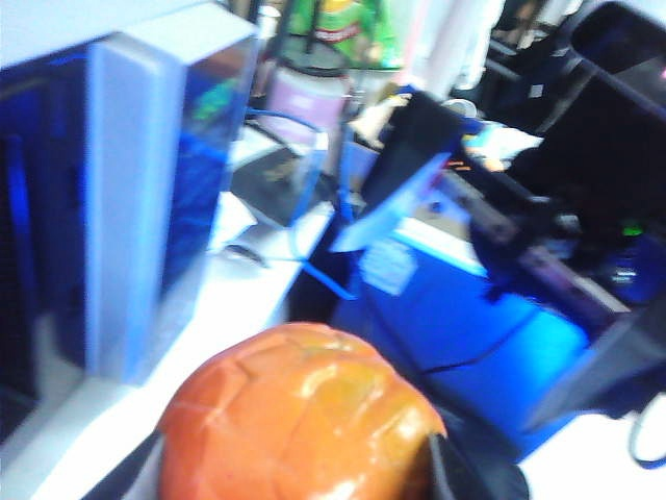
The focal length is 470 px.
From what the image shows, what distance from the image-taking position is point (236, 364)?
0.351 feet

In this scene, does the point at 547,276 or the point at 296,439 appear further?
the point at 547,276

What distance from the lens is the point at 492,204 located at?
0.709ft

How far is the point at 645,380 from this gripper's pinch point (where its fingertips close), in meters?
0.146

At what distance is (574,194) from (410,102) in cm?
8.0

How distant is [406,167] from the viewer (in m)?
0.194

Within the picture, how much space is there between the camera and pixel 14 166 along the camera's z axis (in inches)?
7.02

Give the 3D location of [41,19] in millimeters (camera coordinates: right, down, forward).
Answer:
(-111, -86, 175)

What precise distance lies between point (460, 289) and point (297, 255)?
0.248 metres

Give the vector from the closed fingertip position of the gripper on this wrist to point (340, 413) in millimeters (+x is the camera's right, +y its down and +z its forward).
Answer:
(9, -5, 2)

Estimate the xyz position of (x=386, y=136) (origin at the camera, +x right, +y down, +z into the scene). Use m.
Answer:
(0.020, -0.050, 0.209)

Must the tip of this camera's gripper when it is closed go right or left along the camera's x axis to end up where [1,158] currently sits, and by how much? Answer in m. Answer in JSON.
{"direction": "left", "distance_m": 0.113}

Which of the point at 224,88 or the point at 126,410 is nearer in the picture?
the point at 224,88

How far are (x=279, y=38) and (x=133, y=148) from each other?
486mm

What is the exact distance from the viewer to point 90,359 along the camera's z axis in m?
0.325

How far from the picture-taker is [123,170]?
0.219m

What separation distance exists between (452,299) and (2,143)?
576mm

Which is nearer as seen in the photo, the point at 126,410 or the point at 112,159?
the point at 112,159

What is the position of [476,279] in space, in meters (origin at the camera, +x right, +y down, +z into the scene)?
(0.179, 0.038, 0.632)

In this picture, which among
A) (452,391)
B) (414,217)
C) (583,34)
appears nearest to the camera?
(583,34)

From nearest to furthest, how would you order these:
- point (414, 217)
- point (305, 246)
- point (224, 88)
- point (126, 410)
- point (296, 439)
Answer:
point (296, 439) < point (224, 88) < point (126, 410) < point (305, 246) < point (414, 217)

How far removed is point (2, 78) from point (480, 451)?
75.5cm

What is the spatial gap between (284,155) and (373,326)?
299 mm

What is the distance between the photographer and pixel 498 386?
0.727 m

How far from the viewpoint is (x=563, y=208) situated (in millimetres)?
200

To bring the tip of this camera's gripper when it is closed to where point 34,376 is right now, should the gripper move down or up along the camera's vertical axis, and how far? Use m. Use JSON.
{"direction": "down", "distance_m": 0.035}

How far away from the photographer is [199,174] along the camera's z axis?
261 millimetres
